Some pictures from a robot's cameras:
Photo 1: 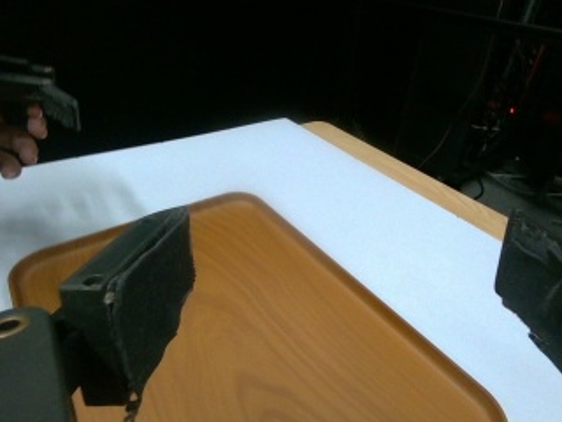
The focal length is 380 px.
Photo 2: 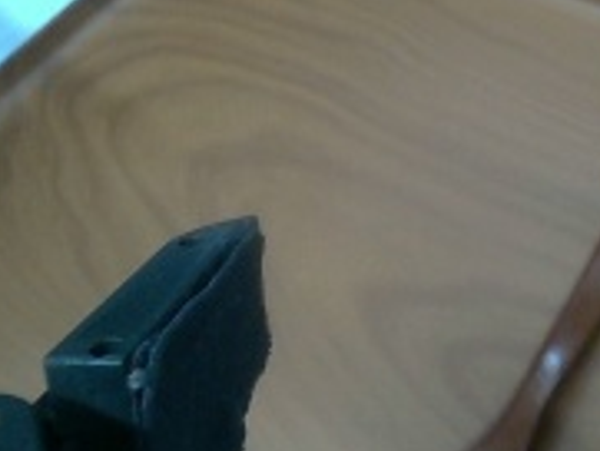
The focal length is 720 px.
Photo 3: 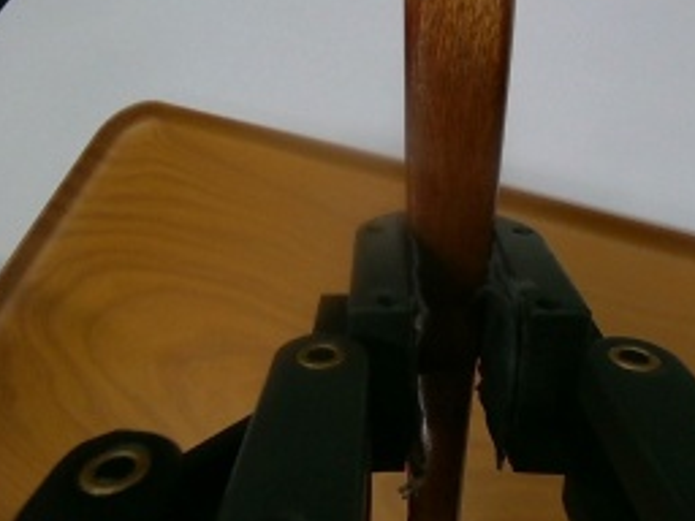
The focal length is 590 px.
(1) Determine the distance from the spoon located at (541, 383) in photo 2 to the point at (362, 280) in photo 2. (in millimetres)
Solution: 67
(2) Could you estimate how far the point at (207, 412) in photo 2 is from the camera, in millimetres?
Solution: 83
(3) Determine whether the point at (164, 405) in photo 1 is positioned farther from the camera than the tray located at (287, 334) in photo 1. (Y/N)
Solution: N
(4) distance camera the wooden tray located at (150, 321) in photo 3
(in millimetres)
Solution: 320
